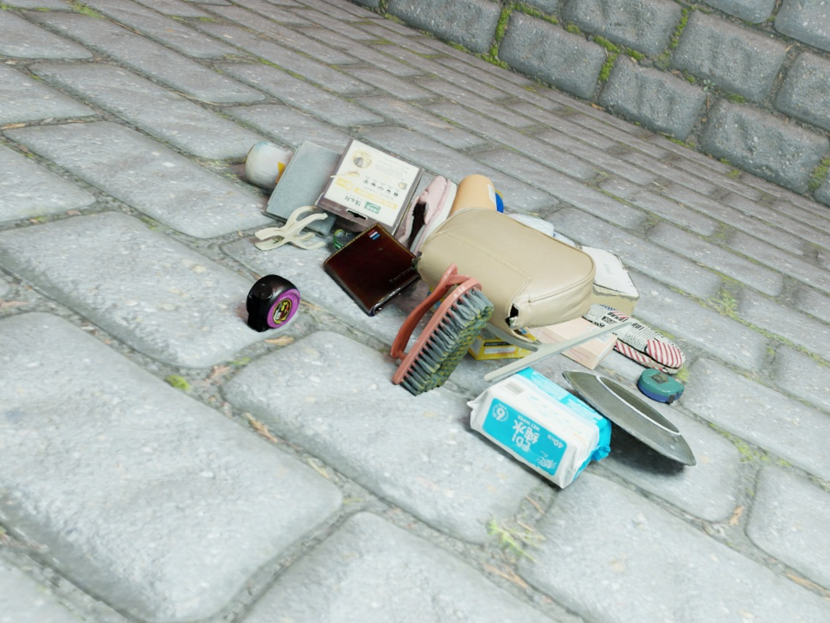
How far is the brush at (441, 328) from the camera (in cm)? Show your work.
Opposite edges: (476, 279), (399, 385)
Actual span parallel to the image plane ≈ 14.0 cm
Span in pixels = √((476 - 399)² + (385 - 279)²) = 131 px
Focal length ≈ 790 px
Distance from the camera = focal length · actual span / span in pixels = 790 · 14.0 / 131 = 84.4 cm
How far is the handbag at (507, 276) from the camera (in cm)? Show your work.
Opposite edges: (430, 234), (589, 309)
Actual span parallel to the image plane ≈ 20.4 cm
Span in pixels = √((589 - 430)² + (309 - 234)²) = 176 px
Distance from the camera = focal length · actual span / span in pixels = 790 · 20.4 / 176 = 91.6 cm
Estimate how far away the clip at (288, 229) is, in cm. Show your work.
Opposite edges: (254, 244), (324, 242)
Actual span parallel to the image plane ≈ 9.5 cm
Span in pixels = √((324 - 254)² + (244 - 242)²) = 70 px
Distance from the camera = focal length · actual span / span in pixels = 790 · 9.5 / 70 = 107.2 cm
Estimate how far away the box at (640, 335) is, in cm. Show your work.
Opposite edges: (588, 310), (680, 368)
Actual span parallel to the image plane ≈ 15.6 cm
Span in pixels = √((680 - 588)² + (368 - 310)²) = 109 px
Distance from the camera = focal length · actual span / span in pixels = 790 · 15.6 / 109 = 113.1 cm
